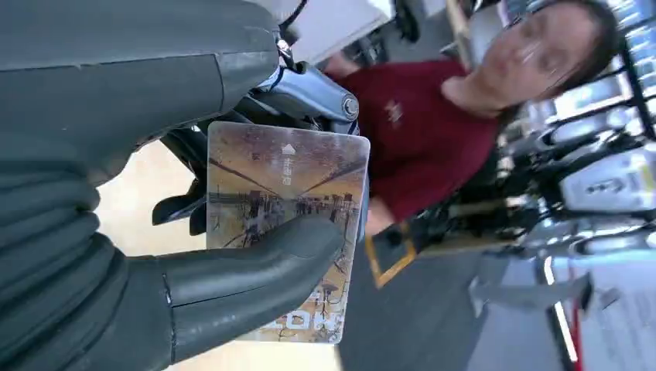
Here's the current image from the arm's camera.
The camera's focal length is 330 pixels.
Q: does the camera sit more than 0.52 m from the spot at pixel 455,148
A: yes
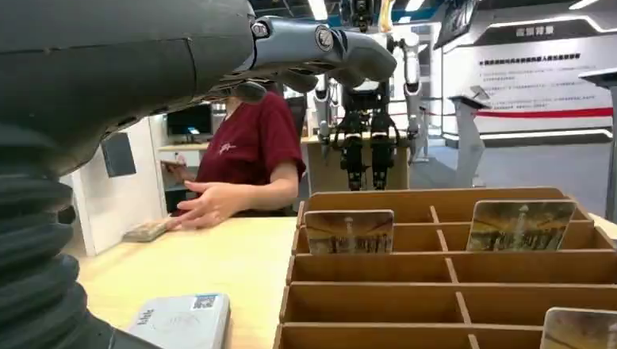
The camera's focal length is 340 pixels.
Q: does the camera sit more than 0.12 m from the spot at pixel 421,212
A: yes
